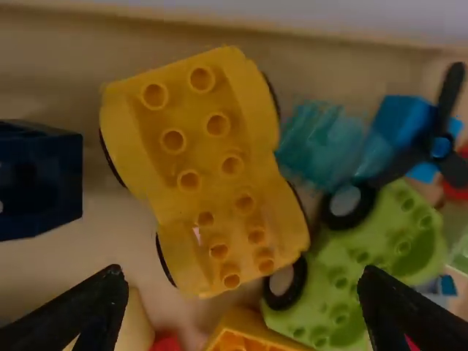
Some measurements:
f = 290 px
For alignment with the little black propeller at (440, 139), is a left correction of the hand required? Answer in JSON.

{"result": false}

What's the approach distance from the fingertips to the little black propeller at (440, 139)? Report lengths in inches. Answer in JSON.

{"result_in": 1.9}

